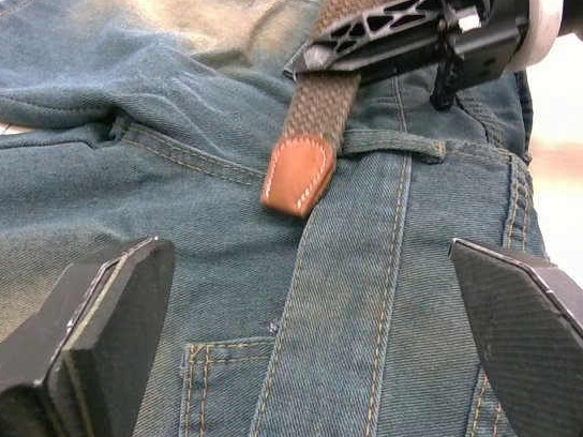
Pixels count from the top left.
(1) Estimate the distance that separates the braided belt seen at (329, 110) and the denim shorts seen at (271, 329).
Solution: 106 mm
(2) Find the depth of the surface at (242, 79).
Solution: 247 mm
(3) The denim shorts seen at (271, 329) or the braided belt seen at (329, 110), farther from camera?
Solution: the braided belt
